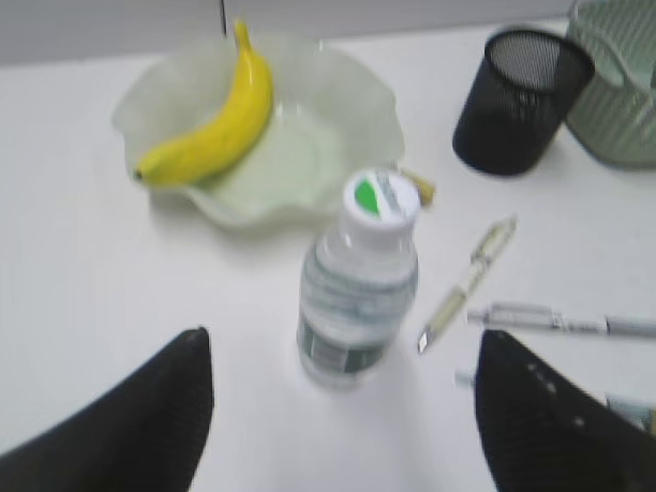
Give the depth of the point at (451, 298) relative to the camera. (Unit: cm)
37.0 cm.
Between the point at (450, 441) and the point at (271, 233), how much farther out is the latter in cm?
7.5 cm.
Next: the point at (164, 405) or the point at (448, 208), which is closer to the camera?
The point at (164, 405).
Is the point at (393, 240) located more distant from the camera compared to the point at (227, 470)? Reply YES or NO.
NO.
